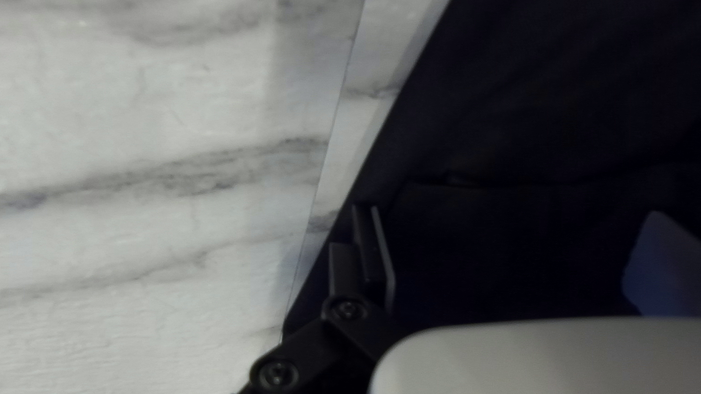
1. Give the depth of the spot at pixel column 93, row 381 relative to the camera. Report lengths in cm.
approximately 17.5cm
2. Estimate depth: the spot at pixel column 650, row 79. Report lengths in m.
approximately 0.157m
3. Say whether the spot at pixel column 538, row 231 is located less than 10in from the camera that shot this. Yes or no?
yes
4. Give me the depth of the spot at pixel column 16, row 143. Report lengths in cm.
approximately 11.3cm
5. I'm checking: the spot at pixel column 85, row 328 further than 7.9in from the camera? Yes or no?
no
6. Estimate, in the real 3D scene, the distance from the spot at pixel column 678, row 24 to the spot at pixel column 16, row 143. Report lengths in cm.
approximately 18.5cm
